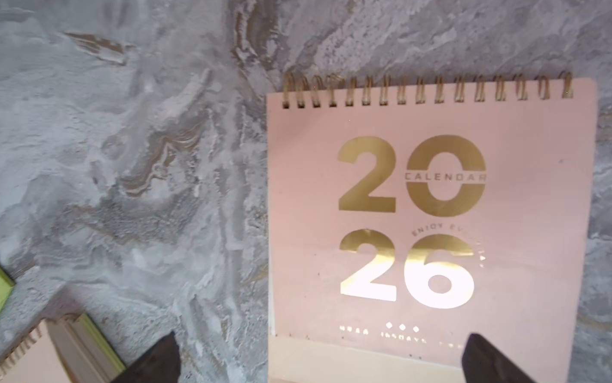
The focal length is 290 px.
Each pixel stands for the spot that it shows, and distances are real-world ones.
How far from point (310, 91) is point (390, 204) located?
0.225 ft

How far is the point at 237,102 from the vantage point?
177 mm

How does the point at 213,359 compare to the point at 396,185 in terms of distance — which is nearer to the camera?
the point at 396,185

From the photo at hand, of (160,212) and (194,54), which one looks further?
(160,212)

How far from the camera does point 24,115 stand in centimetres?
22.6

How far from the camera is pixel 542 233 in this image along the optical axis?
12.7 centimetres

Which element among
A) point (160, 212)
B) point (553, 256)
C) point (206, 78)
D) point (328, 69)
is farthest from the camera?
point (160, 212)

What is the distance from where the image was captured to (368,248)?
0.154 m

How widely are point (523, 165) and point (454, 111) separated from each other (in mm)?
38

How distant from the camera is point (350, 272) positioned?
0.521ft

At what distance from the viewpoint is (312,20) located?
157mm

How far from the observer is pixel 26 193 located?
23.9cm

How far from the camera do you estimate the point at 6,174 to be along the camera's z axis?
0.242m

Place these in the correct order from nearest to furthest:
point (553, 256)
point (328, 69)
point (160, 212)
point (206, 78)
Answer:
point (553, 256)
point (328, 69)
point (206, 78)
point (160, 212)

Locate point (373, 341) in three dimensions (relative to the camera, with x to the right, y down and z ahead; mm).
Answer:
(38, 78, 162)

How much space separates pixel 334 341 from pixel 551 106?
0.154 metres

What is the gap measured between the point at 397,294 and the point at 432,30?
12.7 cm

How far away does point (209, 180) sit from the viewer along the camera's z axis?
7.56 inches

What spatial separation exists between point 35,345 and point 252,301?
0.543 feet

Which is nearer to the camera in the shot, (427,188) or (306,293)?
(427,188)

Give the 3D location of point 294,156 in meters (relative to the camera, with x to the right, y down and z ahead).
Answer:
(-0.006, -0.018, 0.159)

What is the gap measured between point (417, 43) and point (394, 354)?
15.6cm

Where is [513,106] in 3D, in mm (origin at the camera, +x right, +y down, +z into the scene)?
(93, -35, 125)
